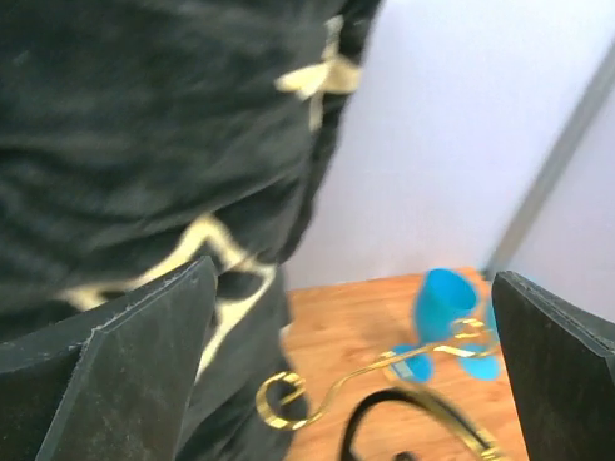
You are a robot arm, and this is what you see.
Question: Give the along-axis distance from the fingertip plane to the black cloth near (129, 138). (in meters)
Answer: 0.128 metres

Question: The black cloth near (129, 138), left or right of the fingertips, and how much (meters)?
Answer: 0.130 metres to the left

